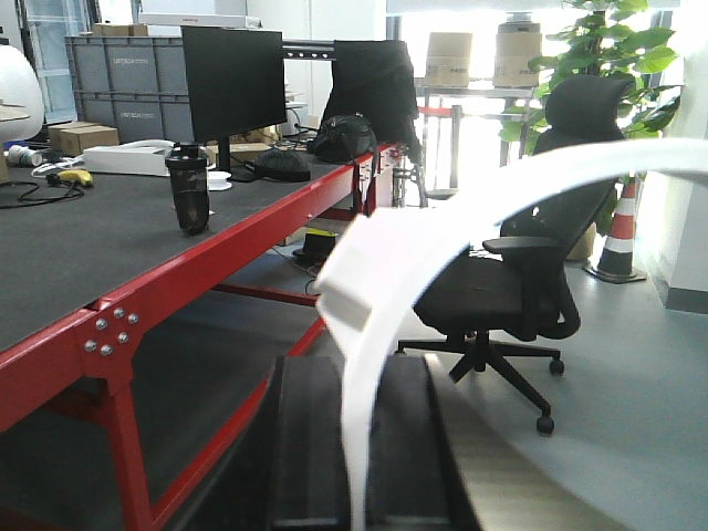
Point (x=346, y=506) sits 0.08 meters from the camera.
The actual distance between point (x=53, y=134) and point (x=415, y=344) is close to 1.59 meters.
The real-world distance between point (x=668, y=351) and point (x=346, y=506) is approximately 2.50 meters.
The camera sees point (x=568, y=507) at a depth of 0.07 meters.
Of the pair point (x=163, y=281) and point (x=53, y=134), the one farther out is point (x=53, y=134).
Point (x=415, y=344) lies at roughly 2.08 meters from the camera.
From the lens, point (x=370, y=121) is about 2.43 meters away.
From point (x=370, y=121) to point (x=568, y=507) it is 2.44 meters.
